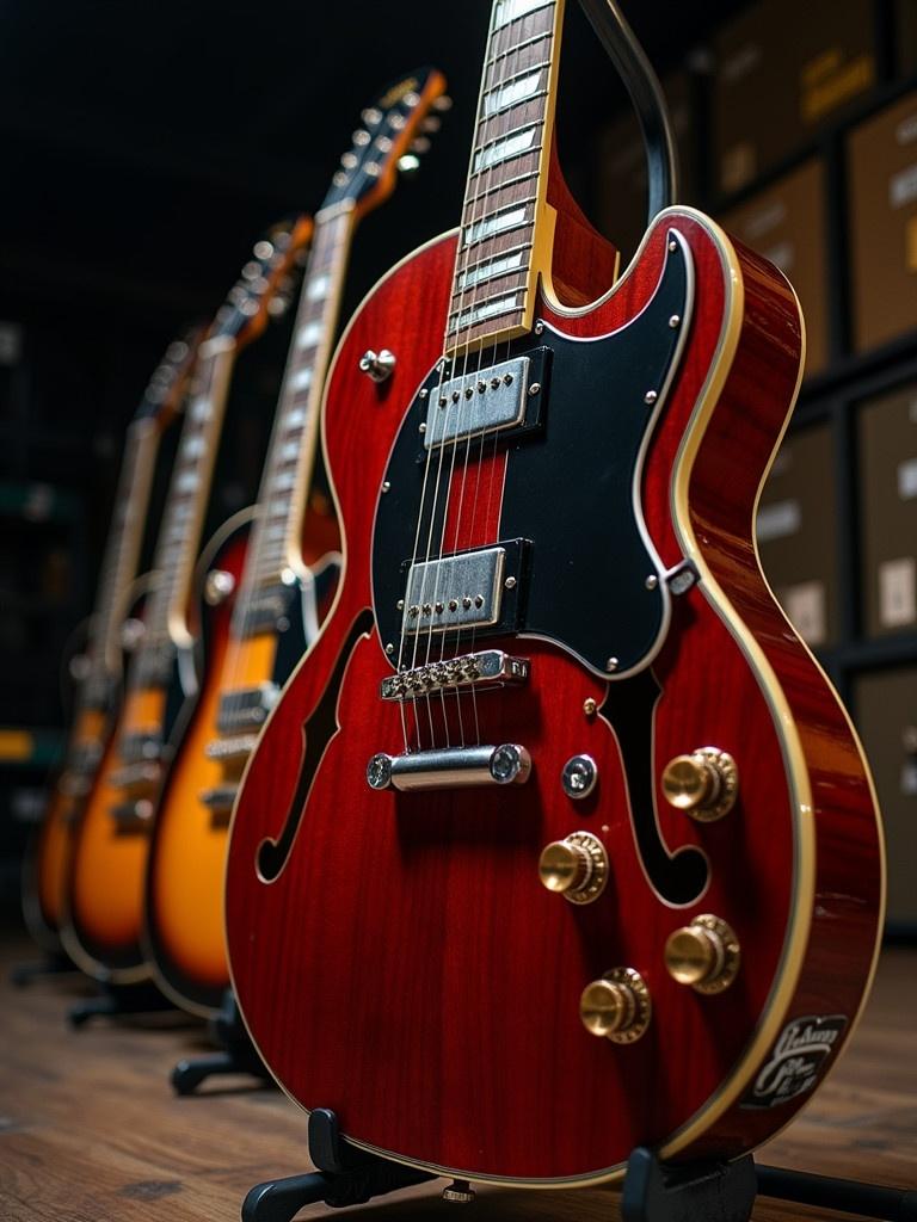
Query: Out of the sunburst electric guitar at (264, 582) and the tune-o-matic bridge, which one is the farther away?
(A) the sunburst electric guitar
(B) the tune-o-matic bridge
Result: (A) the sunburst electric guitar
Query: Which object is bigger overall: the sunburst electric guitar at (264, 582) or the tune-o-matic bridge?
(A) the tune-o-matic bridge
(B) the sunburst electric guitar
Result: (B) the sunburst electric guitar
